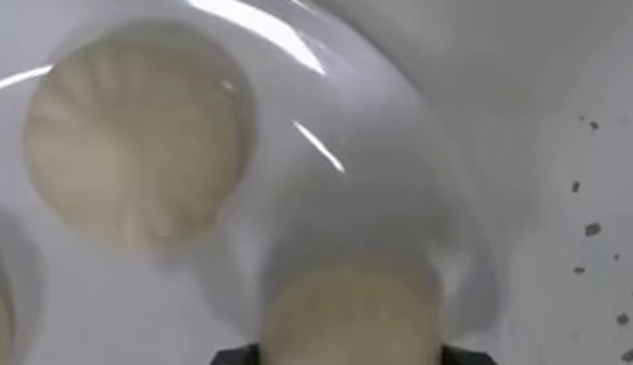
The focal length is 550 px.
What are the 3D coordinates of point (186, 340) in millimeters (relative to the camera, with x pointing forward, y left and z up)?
(236, 56, -69)

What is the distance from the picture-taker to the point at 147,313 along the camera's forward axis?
235mm

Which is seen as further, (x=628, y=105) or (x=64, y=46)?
(x=628, y=105)

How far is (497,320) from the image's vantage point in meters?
0.240

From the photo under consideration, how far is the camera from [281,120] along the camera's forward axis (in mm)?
240

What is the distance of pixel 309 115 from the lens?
24.0cm

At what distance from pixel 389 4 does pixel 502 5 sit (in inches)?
2.15

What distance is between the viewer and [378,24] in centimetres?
25.9

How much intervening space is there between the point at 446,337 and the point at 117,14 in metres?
0.194

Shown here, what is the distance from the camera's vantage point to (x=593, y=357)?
25.9 cm

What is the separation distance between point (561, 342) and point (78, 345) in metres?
0.221

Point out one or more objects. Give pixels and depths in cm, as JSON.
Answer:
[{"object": "flat white plate", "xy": [335, 117], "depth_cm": 23.9}]

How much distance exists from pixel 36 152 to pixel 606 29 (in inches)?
10.36

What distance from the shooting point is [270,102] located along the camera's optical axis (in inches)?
9.41

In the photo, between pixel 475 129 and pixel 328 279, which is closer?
pixel 328 279

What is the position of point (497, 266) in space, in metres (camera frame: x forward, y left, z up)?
(0.239, -0.079, -0.037)

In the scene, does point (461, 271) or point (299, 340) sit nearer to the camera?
point (299, 340)

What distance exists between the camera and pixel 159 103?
0.211 meters
